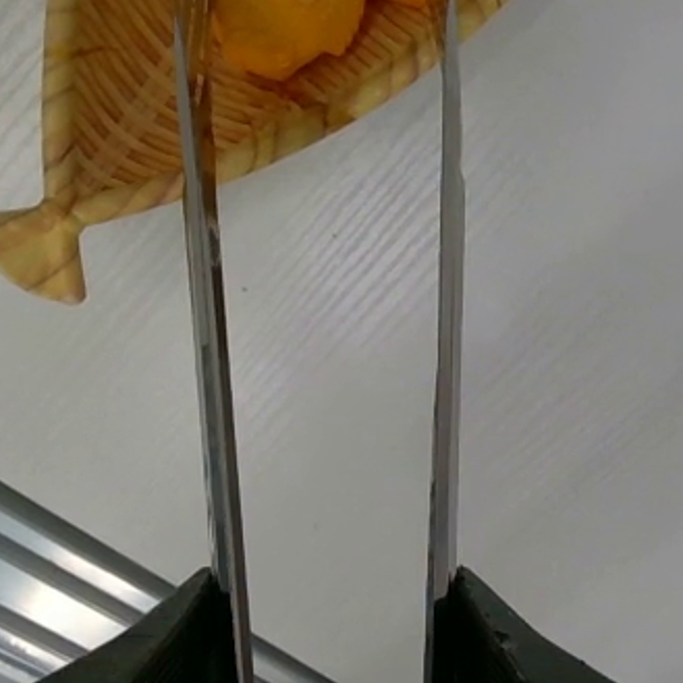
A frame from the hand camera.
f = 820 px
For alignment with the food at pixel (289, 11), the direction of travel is left.
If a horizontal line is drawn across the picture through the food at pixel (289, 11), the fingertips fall below it.
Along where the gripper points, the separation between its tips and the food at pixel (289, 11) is 14.2 centimetres.
